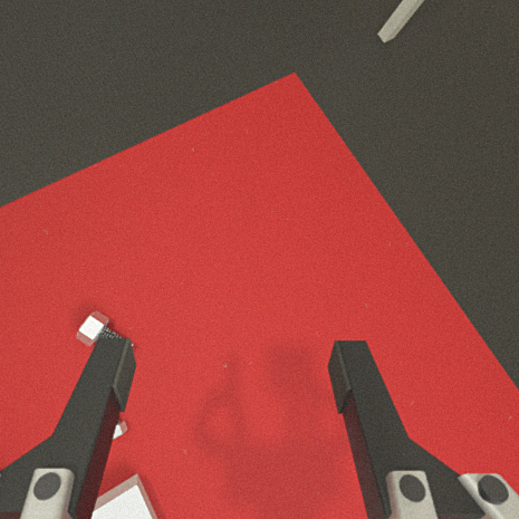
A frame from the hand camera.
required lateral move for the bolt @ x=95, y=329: Left.
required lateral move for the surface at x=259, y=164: Right.
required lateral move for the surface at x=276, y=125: Right.
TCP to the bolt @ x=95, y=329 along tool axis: 14.9 cm.
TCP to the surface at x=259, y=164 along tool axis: 33.6 cm.
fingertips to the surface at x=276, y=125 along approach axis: 38.2 cm.
